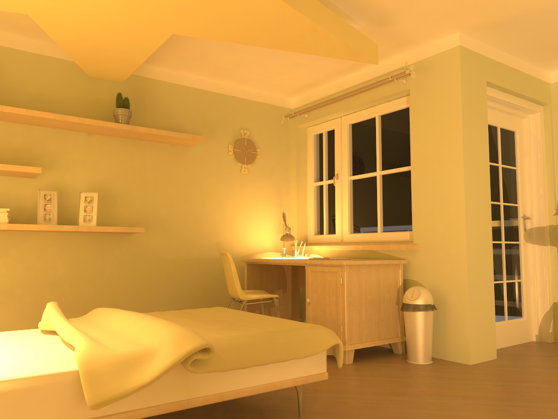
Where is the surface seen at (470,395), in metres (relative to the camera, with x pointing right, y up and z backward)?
(1.06, -1.02, -2.66)

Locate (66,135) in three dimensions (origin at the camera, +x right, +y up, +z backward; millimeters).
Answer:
(-1670, 584, -3792)

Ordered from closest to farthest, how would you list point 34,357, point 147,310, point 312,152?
point 34,357, point 147,310, point 312,152

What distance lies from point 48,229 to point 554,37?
399 cm

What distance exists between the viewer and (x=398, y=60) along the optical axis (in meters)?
4.02

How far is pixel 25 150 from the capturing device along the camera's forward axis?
3616mm

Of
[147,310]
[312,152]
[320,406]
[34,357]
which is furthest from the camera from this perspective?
[312,152]

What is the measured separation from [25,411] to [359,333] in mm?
2404

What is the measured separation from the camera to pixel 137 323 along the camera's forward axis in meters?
2.19

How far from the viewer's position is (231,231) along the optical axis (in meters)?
4.62

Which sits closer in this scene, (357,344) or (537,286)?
(357,344)

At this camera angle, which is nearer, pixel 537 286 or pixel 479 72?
pixel 479 72

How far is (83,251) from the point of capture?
381 centimetres

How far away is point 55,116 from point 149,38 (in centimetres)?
95

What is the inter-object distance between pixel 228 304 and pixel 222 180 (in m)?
1.17

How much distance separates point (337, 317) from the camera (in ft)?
11.4

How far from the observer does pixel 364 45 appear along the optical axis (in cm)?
340

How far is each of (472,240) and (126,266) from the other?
2.72 metres

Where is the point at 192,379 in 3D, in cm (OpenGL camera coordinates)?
(-35, -68, -194)

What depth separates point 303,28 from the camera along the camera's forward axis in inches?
117

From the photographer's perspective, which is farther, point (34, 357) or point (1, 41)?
point (1, 41)

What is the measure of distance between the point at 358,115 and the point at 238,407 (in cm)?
297

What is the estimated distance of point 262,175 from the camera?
487cm
